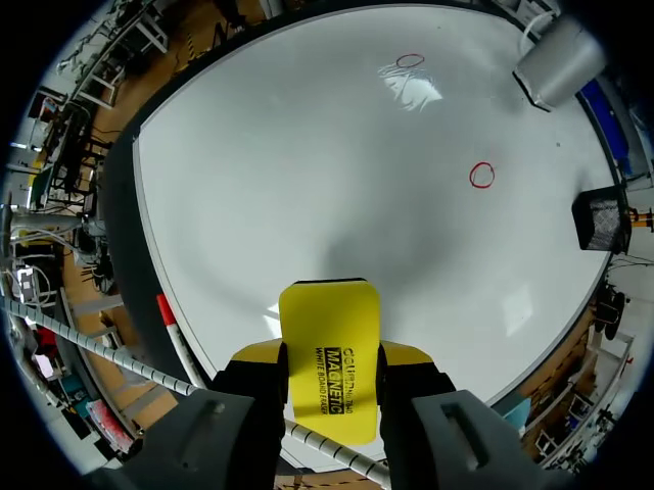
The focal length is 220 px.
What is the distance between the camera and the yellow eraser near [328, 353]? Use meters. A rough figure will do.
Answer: Approx. 0.09 m
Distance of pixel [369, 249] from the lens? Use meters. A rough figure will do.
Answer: Approx. 0.17 m
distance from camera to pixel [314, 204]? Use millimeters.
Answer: Approx. 177 mm
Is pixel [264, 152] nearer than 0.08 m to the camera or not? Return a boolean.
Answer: False
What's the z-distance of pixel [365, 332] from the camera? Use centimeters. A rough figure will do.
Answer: Approx. 9 cm
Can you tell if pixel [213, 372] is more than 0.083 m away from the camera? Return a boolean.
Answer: True
